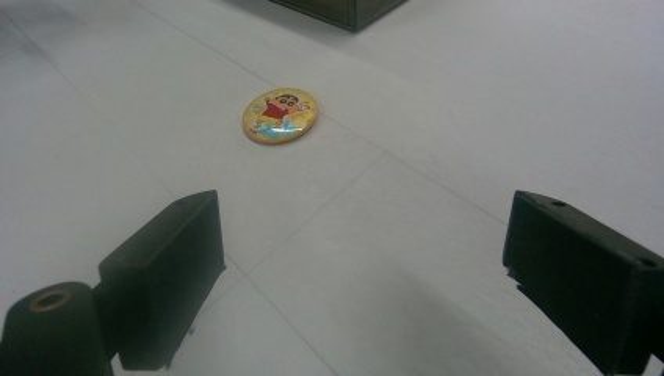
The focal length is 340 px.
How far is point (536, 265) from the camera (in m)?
0.084
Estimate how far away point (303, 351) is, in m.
0.124
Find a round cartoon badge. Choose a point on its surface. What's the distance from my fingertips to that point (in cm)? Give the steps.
Where the fingertips would meet: pixel (358, 207), depth ≈ 11.2 cm
Round cartoon badge: pixel (279, 113), depth ≈ 19.3 cm
Forward = object depth - fingertip depth = 19.3 - 11.2 = 8.1 cm
Right of the fingertips ≈ -3.8 cm
Down from the fingertips ≈ -4.9 cm
Total distance = √(forward² + right² + down²) = √(8.1² + (-3.8)² + (-4.9)²) = 10.2 cm
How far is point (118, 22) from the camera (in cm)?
29.8
